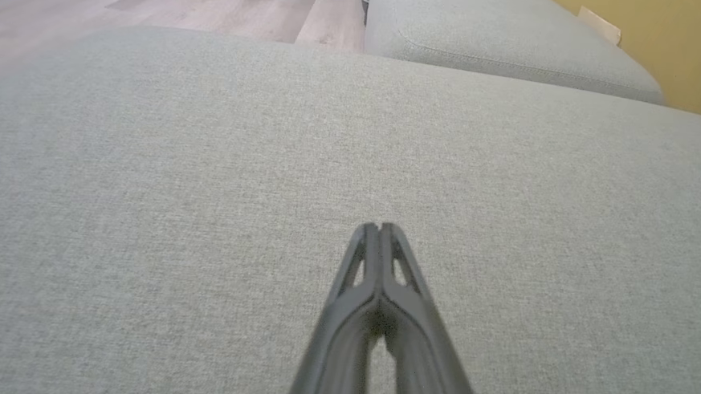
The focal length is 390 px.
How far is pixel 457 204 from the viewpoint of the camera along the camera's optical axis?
25.4 centimetres

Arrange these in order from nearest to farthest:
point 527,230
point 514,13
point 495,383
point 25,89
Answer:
point 495,383 → point 527,230 → point 25,89 → point 514,13

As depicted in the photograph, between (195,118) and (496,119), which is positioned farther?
(496,119)

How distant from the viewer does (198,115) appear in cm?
30.0

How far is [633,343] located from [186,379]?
22.4cm

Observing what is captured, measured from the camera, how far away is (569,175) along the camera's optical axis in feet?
0.966

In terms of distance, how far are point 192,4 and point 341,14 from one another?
67.5 cm

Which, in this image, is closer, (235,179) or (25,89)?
(235,179)

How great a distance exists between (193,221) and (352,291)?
168 mm

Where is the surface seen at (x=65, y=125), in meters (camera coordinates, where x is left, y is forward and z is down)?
(0.196, 0.279, -0.049)

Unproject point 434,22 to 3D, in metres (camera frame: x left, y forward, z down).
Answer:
(-0.155, 0.717, -0.325)

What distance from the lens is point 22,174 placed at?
238 mm

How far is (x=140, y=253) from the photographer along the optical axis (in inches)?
8.03

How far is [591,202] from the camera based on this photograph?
0.272m

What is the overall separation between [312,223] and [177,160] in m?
0.101

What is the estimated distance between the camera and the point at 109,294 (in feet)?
0.616

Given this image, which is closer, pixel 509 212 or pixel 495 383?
pixel 495 383

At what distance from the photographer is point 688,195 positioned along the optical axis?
0.973ft

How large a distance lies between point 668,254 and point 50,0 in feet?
6.628

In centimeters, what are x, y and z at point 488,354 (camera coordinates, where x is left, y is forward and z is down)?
(-6.8, 18.7, 7.8)

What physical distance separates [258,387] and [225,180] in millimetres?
127

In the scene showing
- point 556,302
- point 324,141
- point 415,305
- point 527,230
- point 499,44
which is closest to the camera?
point 415,305

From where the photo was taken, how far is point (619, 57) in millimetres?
769
